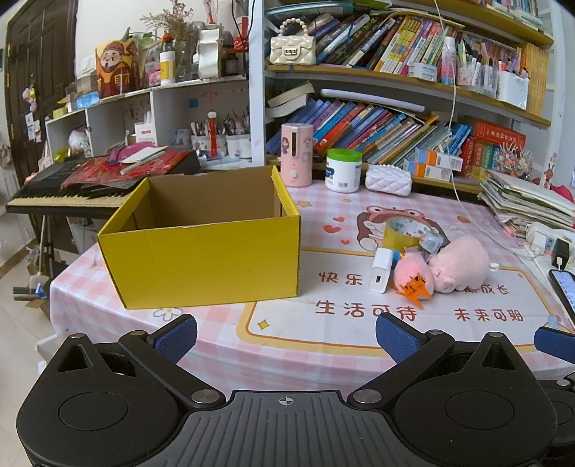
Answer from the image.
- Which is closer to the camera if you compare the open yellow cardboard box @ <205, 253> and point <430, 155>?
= open yellow cardboard box @ <205, 253>
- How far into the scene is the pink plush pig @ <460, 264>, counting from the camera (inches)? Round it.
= 13
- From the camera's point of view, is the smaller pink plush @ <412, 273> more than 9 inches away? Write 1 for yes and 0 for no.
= 1
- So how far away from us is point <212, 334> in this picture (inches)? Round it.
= 12
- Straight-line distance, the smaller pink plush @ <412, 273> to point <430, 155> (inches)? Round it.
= 21
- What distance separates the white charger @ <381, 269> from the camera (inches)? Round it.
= 14
